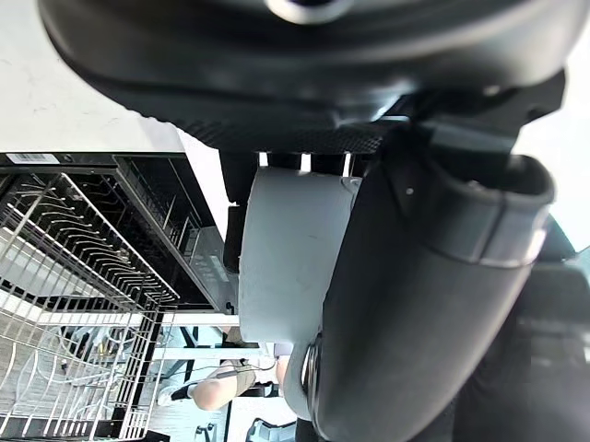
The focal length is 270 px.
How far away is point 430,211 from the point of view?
4.3 centimetres

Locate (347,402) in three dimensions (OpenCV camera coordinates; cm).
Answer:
(0.9, 3.8, 6.3)

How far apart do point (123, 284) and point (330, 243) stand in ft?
2.400

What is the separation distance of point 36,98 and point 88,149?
0.067m

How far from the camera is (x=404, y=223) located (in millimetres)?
46

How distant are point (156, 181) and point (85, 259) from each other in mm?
322

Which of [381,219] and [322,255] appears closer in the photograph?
[381,219]

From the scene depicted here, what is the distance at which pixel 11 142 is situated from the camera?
1.032 feet

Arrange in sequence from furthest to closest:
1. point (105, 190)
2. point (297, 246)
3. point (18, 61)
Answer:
point (105, 190) > point (18, 61) > point (297, 246)

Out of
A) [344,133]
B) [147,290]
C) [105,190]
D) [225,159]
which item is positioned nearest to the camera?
[344,133]

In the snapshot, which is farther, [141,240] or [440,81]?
[141,240]

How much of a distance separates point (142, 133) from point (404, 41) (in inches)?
13.45

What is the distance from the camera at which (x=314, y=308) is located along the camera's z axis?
84 mm

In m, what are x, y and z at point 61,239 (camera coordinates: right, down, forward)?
(-0.440, 0.007, 0.486)

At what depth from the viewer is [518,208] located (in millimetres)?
41

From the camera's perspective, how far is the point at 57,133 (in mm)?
307

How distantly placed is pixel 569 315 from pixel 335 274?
0.048 m

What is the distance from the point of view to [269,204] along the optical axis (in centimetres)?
9.0

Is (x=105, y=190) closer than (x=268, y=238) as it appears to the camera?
No

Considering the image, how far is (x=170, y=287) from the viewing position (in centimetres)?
69.7

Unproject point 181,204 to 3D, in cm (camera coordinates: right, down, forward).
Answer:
(-19.1, -4.6, 41.1)

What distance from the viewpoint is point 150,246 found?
0.544m

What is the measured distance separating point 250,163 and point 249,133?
52mm
